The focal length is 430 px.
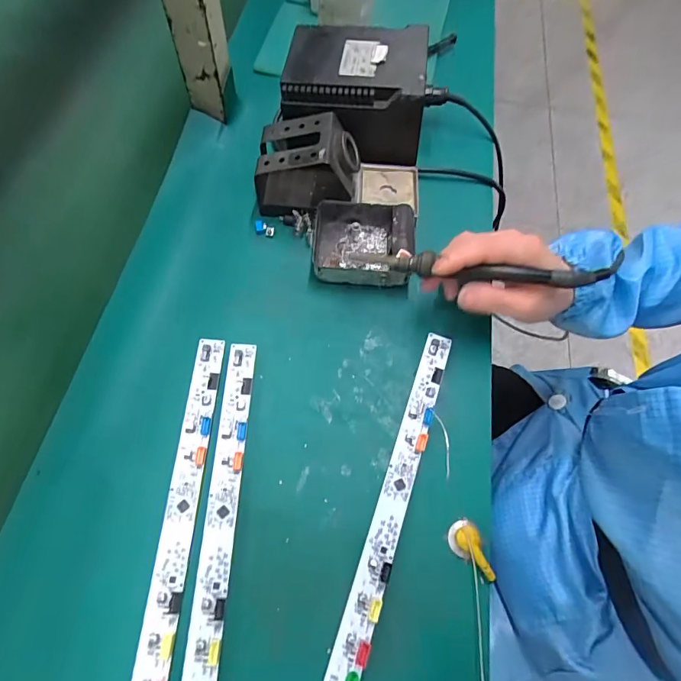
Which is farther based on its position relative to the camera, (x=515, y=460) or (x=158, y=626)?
(x=515, y=460)

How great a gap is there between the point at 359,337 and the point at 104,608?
1.006 feet

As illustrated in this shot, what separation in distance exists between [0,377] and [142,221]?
0.203 m

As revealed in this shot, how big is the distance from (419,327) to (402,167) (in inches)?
7.17

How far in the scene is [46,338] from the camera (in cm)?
42.1

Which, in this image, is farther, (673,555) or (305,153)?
(305,153)

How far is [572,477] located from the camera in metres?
0.431

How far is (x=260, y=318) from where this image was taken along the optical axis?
1.318 ft

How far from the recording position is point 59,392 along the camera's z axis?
409mm

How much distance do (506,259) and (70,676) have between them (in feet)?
1.490

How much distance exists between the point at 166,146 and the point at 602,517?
54.8 cm

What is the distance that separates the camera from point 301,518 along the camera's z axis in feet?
1.052

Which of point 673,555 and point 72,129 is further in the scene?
point 72,129

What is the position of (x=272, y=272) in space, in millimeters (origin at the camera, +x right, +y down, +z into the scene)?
(-67, -67, 422)

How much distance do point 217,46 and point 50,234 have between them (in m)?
0.250

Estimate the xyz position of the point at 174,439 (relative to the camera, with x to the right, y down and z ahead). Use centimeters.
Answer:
(-15.8, 9.4, 41.0)

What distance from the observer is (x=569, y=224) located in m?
1.387

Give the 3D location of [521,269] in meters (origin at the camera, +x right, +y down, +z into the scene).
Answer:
(0.140, -0.055, 0.332)

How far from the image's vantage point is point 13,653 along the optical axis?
31.2cm

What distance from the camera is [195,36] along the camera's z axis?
40.8 centimetres

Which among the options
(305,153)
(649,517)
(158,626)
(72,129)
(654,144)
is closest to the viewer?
(158,626)

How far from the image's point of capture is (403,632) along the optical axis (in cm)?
30.9

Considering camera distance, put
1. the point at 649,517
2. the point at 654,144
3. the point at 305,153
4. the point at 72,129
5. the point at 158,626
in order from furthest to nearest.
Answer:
1. the point at 654,144
2. the point at 72,129
3. the point at 305,153
4. the point at 649,517
5. the point at 158,626
